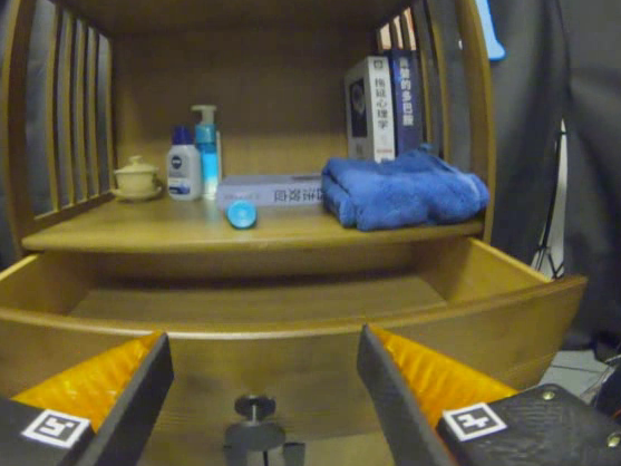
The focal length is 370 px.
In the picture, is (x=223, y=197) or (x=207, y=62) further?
(x=207, y=62)

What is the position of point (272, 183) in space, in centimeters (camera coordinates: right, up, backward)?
(-5.6, 8.4, -53.7)

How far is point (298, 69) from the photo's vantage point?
2.078 ft

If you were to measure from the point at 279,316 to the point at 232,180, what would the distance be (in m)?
0.30

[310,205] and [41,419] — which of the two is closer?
[41,419]

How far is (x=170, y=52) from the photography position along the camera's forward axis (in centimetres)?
58.3

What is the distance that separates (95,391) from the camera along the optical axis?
89 mm

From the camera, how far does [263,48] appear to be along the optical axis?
611 millimetres

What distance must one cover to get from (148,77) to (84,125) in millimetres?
194

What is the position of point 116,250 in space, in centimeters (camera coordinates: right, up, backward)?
(-19.4, -2.4, -33.2)

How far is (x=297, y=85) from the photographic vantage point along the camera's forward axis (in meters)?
0.64

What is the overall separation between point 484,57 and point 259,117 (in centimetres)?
43.7

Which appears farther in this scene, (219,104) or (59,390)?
(219,104)

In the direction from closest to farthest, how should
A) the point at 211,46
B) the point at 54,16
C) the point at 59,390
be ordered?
the point at 59,390, the point at 54,16, the point at 211,46

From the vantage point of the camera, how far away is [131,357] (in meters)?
0.12

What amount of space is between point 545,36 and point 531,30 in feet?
0.25

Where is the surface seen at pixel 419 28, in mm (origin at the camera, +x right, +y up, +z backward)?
(177, 345, -451)

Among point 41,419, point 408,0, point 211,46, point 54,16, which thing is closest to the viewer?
point 41,419

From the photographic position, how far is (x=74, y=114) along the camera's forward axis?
0.45m

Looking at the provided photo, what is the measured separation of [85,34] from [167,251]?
462 millimetres

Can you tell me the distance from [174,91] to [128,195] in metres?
0.25

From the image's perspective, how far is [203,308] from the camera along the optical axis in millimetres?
420

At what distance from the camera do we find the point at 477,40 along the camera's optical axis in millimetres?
327
